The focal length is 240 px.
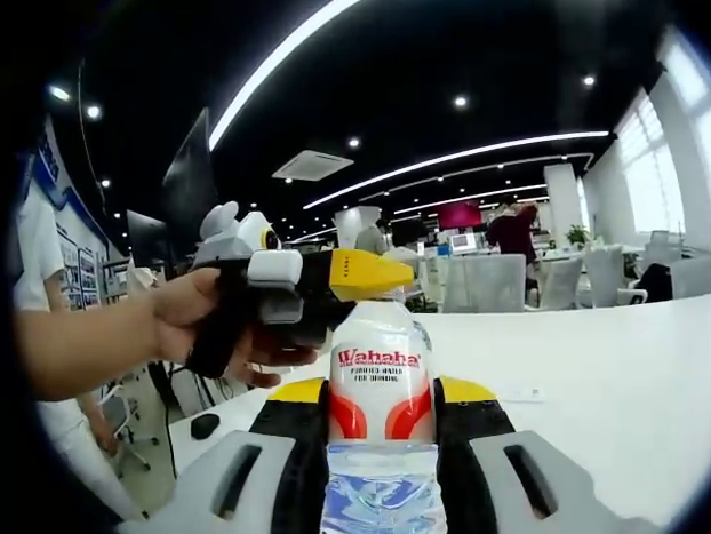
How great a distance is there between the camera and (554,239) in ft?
13.298

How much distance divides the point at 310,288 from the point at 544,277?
1.900m

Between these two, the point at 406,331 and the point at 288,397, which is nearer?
the point at 288,397

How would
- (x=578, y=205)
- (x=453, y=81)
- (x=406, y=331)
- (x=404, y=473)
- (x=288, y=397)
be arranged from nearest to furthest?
(x=404, y=473), (x=288, y=397), (x=406, y=331), (x=453, y=81), (x=578, y=205)

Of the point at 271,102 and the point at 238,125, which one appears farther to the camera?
the point at 238,125

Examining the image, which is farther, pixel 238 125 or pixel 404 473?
pixel 238 125

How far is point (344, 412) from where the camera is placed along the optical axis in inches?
3.39

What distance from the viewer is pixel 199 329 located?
14.5cm

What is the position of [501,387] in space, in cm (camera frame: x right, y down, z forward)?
(33.3, 28.1, 43.9)

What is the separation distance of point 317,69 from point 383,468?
2971 millimetres

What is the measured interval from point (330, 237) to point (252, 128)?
131.13 inches

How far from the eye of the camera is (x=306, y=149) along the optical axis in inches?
127.39

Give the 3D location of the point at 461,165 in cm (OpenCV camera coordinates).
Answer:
(222.4, -221.9, 453.9)

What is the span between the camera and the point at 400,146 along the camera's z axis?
3839 millimetres

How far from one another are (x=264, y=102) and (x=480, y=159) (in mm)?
4223

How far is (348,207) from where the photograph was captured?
5.796 metres

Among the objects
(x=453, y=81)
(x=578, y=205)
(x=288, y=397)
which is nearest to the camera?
(x=288, y=397)

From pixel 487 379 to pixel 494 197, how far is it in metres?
5.956

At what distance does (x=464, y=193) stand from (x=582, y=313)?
538.7cm

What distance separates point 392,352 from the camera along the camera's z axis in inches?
3.94

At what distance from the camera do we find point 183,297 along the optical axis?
0.443 ft

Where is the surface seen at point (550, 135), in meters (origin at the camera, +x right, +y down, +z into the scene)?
(3.479, -2.490, 2.867)

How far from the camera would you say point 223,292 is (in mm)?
145
